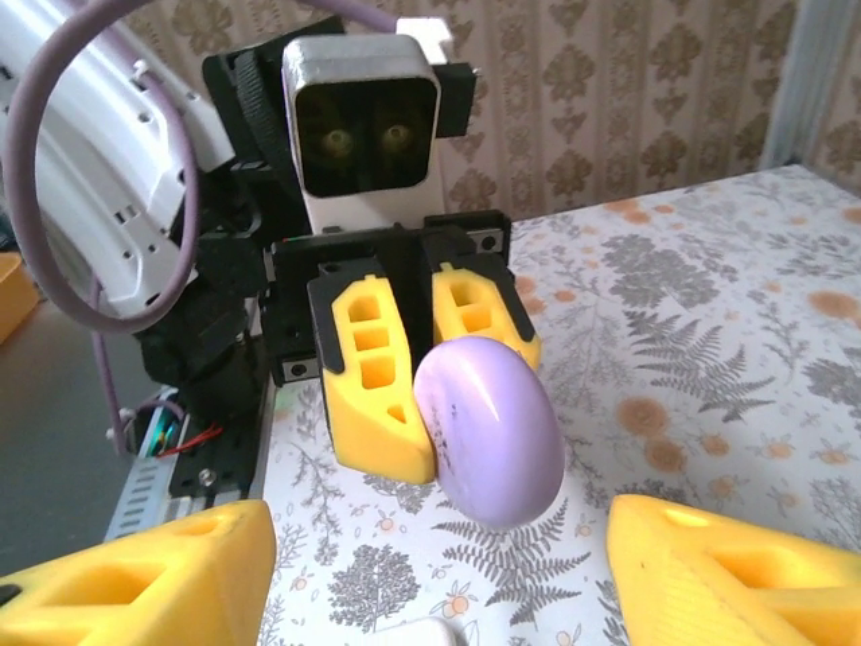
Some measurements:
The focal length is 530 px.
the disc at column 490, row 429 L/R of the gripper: right
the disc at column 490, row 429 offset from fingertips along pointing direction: 26mm
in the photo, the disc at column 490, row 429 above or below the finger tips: above
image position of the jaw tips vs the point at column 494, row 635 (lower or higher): higher
